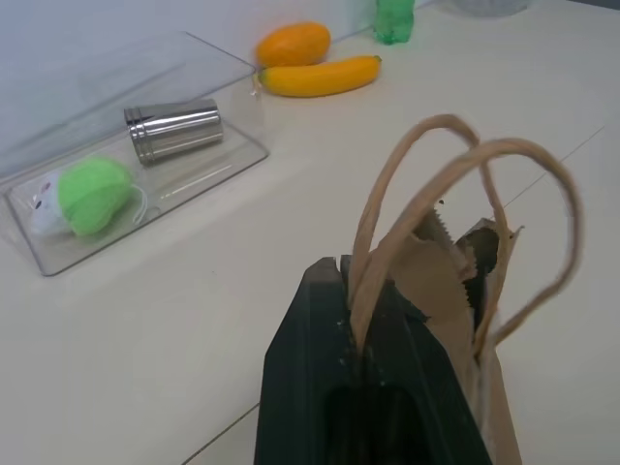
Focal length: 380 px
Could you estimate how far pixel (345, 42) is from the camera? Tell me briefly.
Approximately 23.8 inches.
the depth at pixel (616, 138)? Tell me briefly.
Looks like 15.5 inches.
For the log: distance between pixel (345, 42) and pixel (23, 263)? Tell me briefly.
It's about 20.9 inches.
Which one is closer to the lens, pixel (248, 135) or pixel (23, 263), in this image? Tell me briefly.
That's pixel (23, 263).
